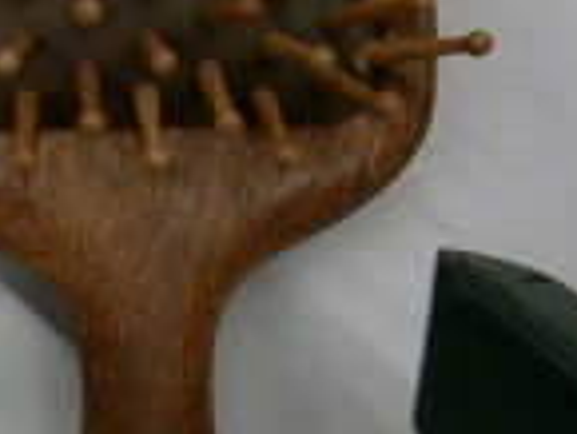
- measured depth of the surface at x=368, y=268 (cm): 13.5
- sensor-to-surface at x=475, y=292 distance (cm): 9.1
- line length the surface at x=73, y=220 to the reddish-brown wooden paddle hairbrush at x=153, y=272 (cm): 1.2
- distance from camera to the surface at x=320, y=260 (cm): 13.3
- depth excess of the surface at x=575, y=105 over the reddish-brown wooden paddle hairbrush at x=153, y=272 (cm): 3.8
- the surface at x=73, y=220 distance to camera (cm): 10.8
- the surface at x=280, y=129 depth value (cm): 11.5
